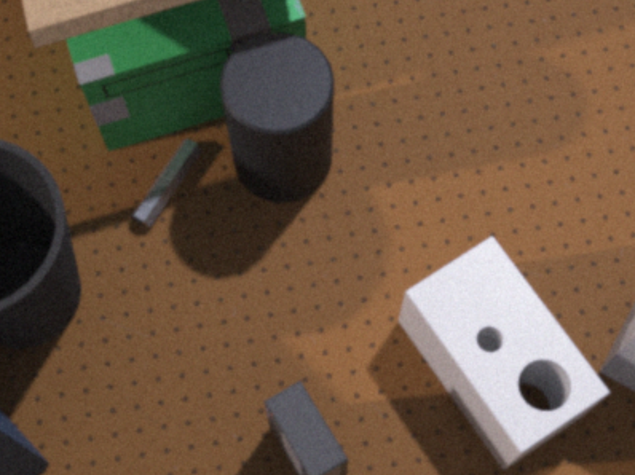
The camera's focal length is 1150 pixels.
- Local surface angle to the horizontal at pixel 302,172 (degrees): 90
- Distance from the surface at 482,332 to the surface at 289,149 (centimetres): 10.4
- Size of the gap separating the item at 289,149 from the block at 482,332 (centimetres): 6.8
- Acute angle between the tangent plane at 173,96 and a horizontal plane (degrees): 90
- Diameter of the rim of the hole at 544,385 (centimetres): 2.0
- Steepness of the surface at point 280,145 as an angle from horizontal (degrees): 90
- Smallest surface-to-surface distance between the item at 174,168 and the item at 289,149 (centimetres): 1.3
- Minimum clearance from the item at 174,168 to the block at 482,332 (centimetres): 11.2
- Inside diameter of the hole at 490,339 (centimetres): 1.0
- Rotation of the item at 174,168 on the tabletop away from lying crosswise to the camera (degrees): 59
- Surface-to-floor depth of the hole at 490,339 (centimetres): 1.3
